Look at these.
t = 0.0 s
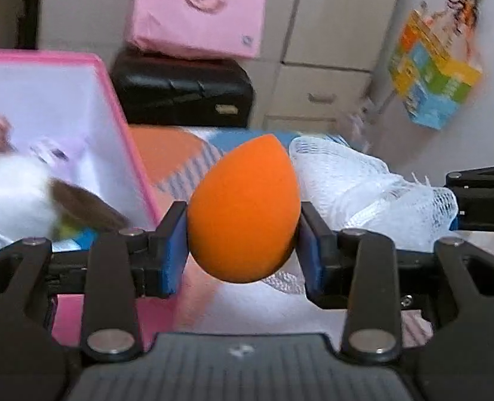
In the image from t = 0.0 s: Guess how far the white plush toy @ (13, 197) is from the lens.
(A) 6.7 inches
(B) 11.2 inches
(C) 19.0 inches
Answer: B
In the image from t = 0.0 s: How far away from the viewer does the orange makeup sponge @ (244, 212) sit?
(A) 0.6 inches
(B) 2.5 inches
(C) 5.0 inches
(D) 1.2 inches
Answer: C
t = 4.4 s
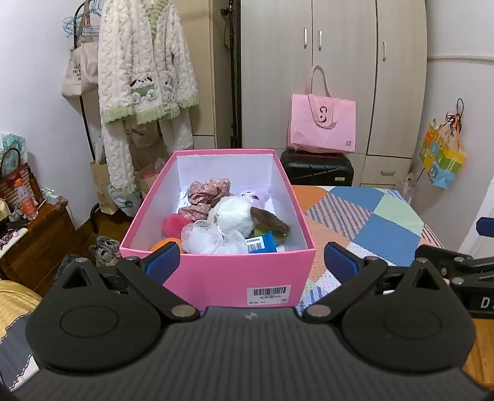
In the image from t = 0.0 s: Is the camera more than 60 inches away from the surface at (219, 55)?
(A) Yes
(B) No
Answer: B
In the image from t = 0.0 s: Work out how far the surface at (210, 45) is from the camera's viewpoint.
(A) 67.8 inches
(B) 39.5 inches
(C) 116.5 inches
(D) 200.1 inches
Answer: B
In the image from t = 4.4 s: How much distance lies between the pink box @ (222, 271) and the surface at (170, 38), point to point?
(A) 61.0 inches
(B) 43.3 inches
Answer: B
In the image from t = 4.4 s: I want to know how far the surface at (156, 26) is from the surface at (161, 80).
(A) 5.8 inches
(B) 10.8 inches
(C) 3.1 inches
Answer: B
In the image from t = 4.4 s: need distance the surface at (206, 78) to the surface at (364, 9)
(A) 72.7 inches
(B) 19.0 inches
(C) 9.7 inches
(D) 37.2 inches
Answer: D
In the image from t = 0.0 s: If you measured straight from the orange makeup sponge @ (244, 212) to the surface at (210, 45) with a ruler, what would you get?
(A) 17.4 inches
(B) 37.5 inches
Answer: B
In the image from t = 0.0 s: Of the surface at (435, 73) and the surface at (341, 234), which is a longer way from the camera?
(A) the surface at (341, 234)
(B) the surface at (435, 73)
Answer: B
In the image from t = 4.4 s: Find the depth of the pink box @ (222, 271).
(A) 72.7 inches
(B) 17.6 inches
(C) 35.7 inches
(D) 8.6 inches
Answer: D
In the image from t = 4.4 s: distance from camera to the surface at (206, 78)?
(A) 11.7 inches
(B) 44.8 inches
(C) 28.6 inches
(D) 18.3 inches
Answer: B
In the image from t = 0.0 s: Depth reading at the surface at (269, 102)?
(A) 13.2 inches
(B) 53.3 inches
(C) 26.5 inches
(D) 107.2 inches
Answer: B
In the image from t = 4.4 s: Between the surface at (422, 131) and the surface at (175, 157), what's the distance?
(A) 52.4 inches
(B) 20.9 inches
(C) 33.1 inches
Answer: A
